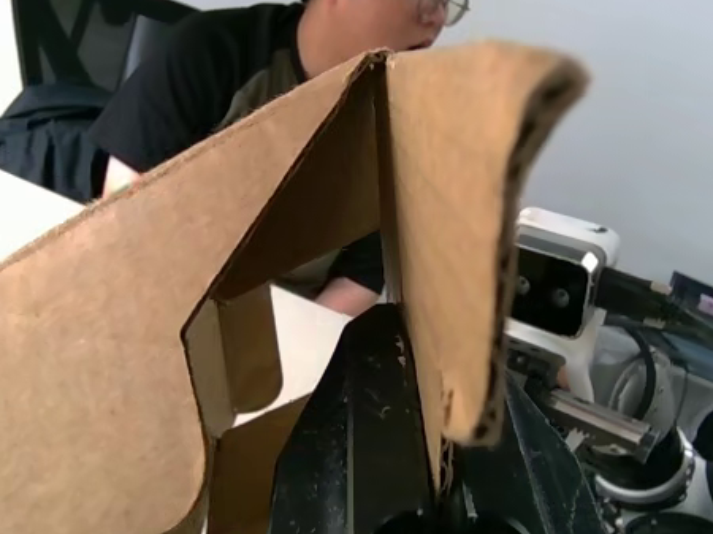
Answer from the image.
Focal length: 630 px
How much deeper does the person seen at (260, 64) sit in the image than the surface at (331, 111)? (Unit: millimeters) 805 mm
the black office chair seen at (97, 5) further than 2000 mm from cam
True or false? false
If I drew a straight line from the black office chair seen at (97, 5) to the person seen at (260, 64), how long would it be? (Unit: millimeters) 412 mm
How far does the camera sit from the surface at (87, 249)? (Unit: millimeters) 88 mm
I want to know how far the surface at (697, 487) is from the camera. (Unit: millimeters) 381 mm
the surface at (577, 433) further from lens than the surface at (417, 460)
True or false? true
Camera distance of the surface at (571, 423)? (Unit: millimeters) 244 mm
